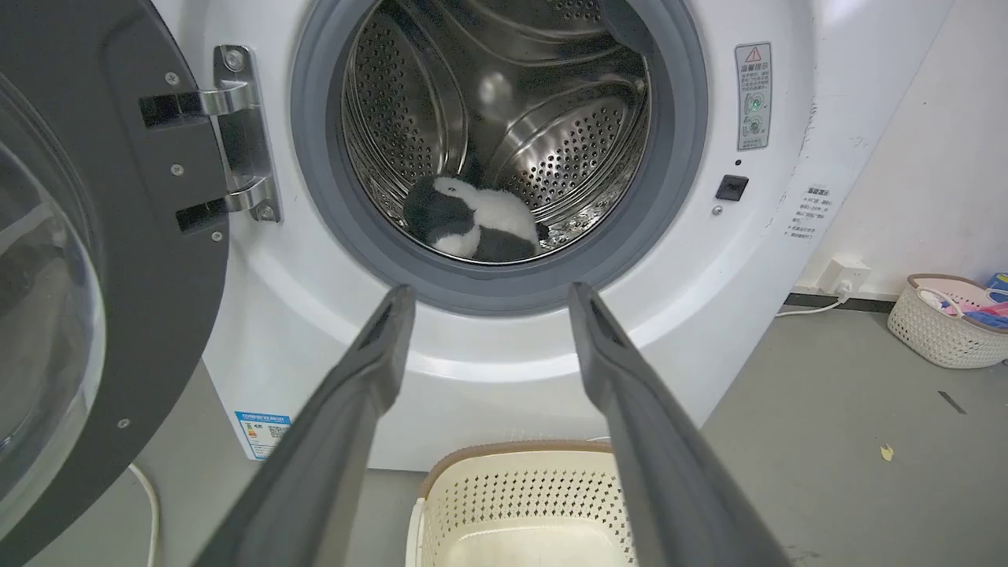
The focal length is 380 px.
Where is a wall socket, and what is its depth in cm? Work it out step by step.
Position in the image: (845, 270)
Edge pixels: (832, 294), (854, 259)
Apparent size = √((854 − 832)² + (294 − 259)²) = 41 px
Actual size ≈ 10.4 cm
Depth = focal length × actual size / apparent size = 380 × 10.4 / 41 = 96.4 cm
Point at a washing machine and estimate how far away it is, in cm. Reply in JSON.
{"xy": [229, 127], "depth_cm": 30.0}
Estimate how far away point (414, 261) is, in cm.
42.0
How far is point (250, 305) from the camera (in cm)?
38.0
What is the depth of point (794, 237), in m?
0.339
